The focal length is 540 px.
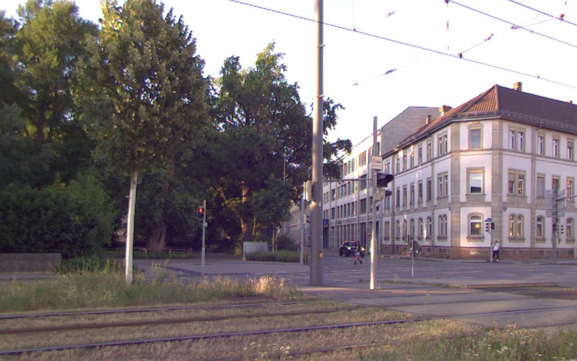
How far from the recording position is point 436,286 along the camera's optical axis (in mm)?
14654

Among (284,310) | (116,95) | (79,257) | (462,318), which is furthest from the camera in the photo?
(79,257)

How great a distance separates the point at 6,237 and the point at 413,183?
44817 mm

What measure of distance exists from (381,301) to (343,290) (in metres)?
2.10

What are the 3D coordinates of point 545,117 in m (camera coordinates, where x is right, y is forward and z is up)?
(24.90, 52.82, 5.84)

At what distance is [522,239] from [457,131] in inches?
436

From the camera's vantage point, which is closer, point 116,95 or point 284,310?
point 284,310

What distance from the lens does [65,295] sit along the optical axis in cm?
1038

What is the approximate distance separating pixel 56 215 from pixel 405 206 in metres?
44.7

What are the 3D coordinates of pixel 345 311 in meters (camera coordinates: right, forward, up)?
(1.03, 9.66, -2.28)

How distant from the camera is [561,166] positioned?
52.9 m

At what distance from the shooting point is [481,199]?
47.6m

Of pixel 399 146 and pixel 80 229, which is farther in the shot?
pixel 399 146

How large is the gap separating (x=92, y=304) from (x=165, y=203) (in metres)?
27.7

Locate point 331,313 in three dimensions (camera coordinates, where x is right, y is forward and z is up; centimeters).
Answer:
(76, 938, -225)

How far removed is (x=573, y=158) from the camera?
54.1m

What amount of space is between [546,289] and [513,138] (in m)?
37.3

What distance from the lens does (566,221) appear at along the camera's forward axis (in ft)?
175

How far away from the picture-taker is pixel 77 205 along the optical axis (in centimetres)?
2503

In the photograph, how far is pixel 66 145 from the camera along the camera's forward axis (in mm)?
45784

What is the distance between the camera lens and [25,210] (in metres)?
23.2

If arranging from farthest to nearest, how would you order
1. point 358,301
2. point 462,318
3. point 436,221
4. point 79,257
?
point 436,221
point 79,257
point 358,301
point 462,318
